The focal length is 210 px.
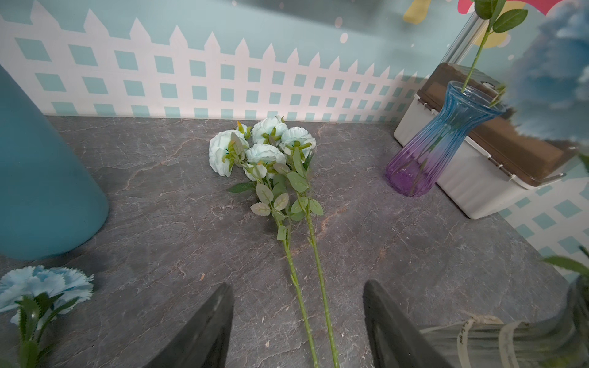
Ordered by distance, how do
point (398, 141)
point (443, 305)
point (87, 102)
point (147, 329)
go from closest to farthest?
point (147, 329), point (443, 305), point (87, 102), point (398, 141)

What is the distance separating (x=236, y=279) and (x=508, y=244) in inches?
23.73

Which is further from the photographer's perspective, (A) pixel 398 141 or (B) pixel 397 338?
(A) pixel 398 141

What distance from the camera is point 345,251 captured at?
1.142 ft

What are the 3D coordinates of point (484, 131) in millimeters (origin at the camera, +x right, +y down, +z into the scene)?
(416, -98, 456)

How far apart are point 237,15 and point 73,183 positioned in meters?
0.371

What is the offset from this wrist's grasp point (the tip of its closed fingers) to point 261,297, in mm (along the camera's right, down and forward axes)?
(-47, 96, 175)

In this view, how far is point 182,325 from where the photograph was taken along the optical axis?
0.231 metres

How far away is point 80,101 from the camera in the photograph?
0.397 meters

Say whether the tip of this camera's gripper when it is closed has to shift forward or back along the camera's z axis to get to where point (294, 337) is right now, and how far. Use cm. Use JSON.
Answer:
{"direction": "forward", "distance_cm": 15.7}

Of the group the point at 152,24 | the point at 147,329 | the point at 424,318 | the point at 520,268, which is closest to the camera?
the point at 147,329

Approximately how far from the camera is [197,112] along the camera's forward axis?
1.620ft

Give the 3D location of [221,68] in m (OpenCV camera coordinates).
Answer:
(-0.167, -0.226, 0.451)

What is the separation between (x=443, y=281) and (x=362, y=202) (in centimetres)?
18.6

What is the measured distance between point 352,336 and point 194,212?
279mm

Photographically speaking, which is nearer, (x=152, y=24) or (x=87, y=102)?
(x=152, y=24)

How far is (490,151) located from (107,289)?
688 mm

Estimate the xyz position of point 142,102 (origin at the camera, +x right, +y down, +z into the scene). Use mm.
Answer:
(-331, -152, 438)

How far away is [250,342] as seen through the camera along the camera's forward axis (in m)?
0.238

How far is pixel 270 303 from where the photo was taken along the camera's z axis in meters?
0.269

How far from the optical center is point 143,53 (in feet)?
1.258

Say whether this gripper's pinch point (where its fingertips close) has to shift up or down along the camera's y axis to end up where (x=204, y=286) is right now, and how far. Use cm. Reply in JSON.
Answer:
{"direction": "down", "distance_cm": 7.8}

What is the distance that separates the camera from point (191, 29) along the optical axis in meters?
0.387

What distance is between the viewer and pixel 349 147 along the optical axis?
1.831ft

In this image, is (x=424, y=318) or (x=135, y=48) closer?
(x=424, y=318)

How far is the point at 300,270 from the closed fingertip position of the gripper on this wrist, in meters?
0.228

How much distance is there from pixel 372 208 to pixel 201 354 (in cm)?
41.1
